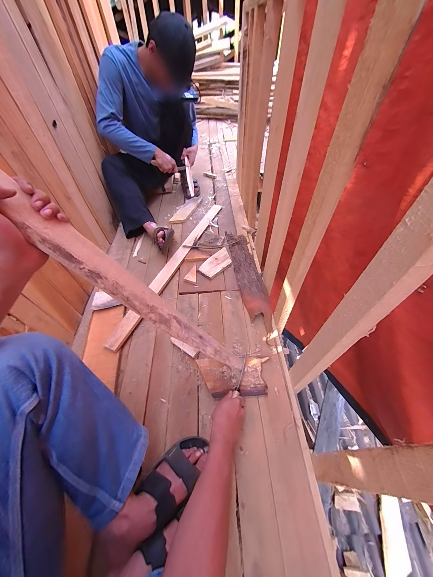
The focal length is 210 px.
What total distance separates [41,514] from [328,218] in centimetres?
66.7

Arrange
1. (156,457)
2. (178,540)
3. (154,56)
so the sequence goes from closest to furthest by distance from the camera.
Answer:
(178,540) < (156,457) < (154,56)

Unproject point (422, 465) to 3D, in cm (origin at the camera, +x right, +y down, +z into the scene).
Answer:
(22.6, 19.5, 23.0)

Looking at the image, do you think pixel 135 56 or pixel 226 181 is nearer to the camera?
pixel 135 56

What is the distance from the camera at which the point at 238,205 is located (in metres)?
1.277

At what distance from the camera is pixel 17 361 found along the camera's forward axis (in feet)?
0.972

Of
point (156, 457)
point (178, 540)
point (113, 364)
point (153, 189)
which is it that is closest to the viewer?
point (178, 540)

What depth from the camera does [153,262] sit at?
0.984 metres

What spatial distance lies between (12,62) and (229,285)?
920mm

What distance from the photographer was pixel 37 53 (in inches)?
26.64

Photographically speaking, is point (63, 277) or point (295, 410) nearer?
point (295, 410)

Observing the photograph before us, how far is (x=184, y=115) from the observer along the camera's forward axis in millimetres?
1062

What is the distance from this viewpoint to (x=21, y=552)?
269 mm

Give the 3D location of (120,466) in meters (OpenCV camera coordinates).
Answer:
(-0.186, 0.345, 0.407)

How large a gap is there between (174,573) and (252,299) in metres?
0.644

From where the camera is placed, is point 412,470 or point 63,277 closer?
point 412,470

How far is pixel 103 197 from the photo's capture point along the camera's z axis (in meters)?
1.030

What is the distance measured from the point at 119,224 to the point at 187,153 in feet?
1.822

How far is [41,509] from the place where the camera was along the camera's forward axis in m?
0.304

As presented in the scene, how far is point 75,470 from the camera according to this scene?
0.344 metres

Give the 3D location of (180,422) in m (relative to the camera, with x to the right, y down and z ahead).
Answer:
(-0.100, 0.378, 0.590)

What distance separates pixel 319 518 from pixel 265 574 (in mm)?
151

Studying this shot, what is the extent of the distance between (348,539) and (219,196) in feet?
5.743
